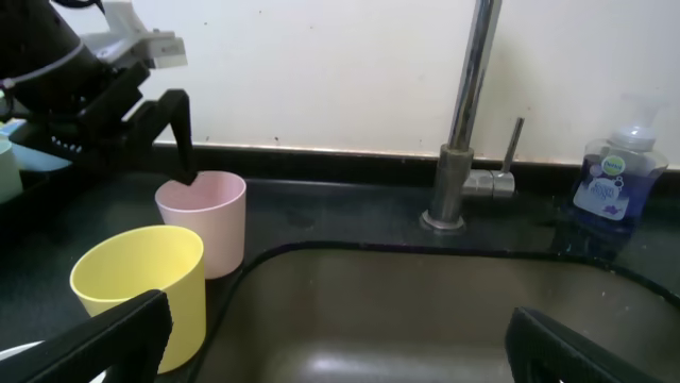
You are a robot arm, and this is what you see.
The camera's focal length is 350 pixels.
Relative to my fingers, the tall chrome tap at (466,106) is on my right.
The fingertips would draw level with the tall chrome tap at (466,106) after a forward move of 11.2 in.
